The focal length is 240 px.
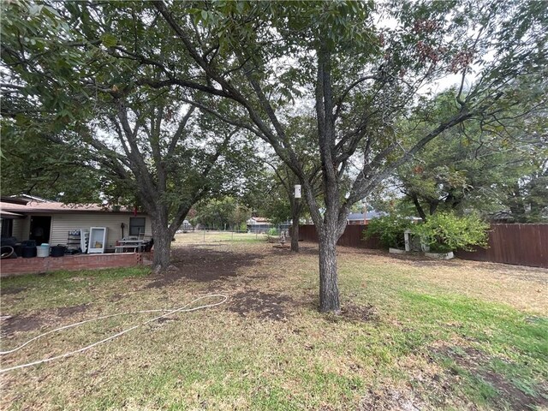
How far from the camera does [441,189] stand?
1116 cm

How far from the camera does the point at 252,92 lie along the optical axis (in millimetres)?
4637

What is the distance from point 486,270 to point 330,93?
721 cm

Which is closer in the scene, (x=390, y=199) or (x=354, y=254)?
(x=354, y=254)

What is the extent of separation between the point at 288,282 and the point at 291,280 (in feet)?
0.58

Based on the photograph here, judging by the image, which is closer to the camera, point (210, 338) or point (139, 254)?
point (210, 338)

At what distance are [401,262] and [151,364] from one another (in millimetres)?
8179

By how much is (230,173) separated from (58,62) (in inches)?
192

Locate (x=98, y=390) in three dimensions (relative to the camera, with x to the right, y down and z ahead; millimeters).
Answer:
(-1486, 1566, 2033)

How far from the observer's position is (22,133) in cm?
301

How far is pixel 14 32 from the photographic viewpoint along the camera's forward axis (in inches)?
66.7

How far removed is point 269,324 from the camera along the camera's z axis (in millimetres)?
3301

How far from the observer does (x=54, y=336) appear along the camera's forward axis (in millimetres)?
2998

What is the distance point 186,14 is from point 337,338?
4543 mm

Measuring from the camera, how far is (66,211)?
922cm

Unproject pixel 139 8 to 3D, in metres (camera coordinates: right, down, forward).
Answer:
(-1.73, -2.53, 3.09)

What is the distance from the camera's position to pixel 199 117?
678 cm

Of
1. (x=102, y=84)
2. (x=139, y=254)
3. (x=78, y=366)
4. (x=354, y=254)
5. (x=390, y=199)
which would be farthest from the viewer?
(x=390, y=199)

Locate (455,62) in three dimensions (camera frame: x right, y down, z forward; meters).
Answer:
(2.42, -1.89, 3.18)

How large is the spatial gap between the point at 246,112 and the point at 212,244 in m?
11.2

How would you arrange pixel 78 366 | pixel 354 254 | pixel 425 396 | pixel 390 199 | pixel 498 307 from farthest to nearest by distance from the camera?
1. pixel 390 199
2. pixel 354 254
3. pixel 498 307
4. pixel 78 366
5. pixel 425 396

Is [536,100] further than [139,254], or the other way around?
[139,254]

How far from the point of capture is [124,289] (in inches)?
195
